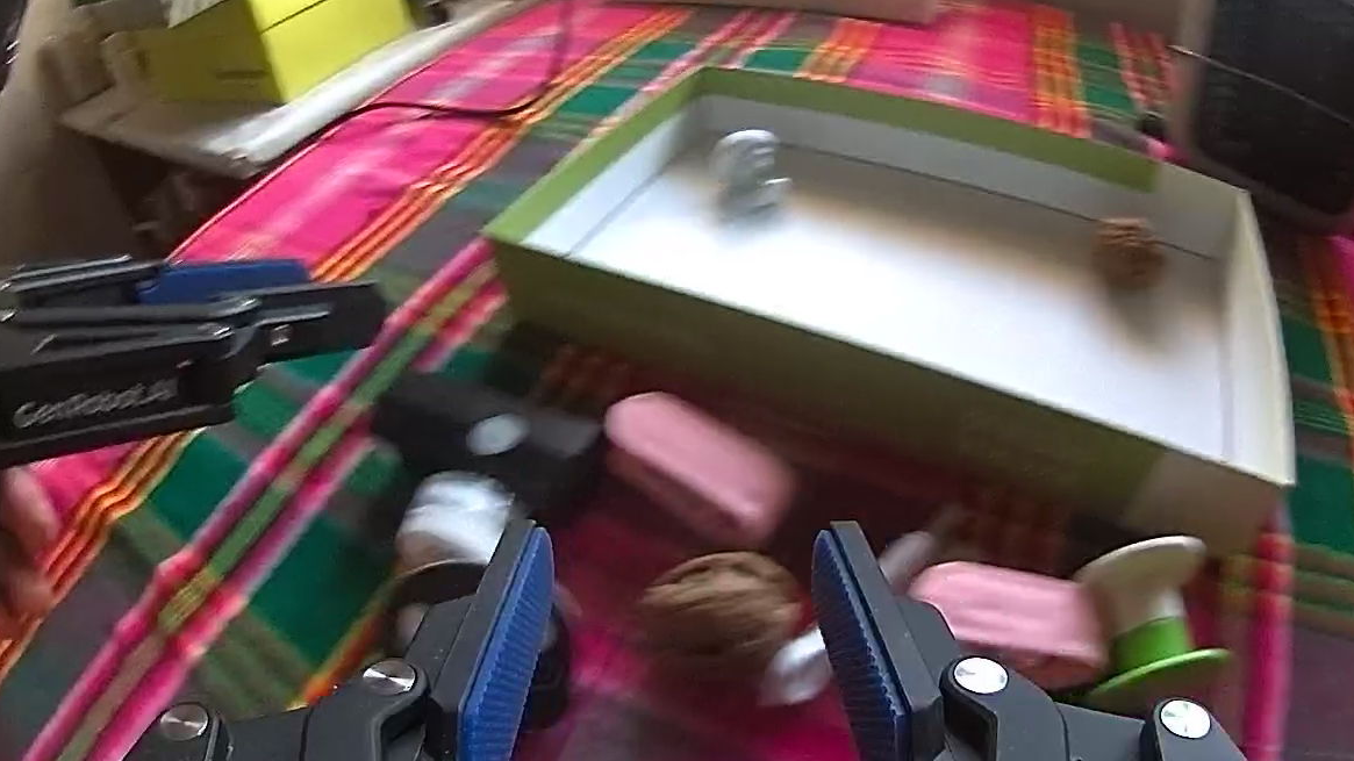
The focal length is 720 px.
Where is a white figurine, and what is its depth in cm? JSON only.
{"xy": [752, 172], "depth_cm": 27.3}
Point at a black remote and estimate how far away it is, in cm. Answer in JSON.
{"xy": [495, 447], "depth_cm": 17.7}
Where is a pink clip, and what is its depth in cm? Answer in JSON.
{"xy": [1004, 615], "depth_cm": 13.0}
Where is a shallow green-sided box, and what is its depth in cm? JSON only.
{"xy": [794, 381], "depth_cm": 18.8}
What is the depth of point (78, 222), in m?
0.81
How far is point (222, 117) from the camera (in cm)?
47.2
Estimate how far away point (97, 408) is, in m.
0.10
